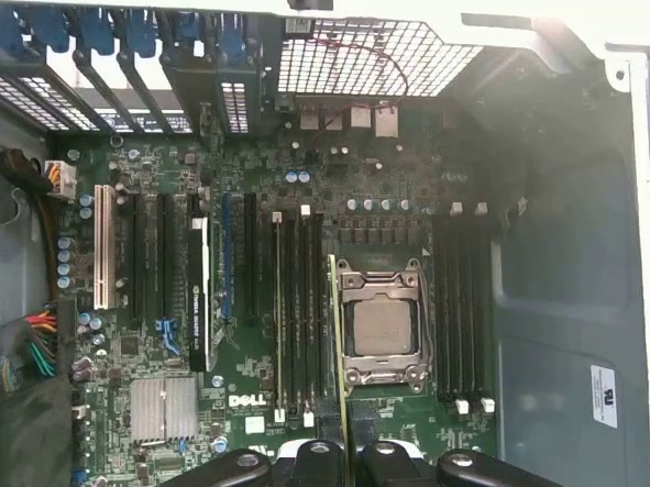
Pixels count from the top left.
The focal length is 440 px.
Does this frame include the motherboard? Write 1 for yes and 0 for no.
1

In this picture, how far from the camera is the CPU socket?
32.5 cm

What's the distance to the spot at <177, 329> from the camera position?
30.9 cm

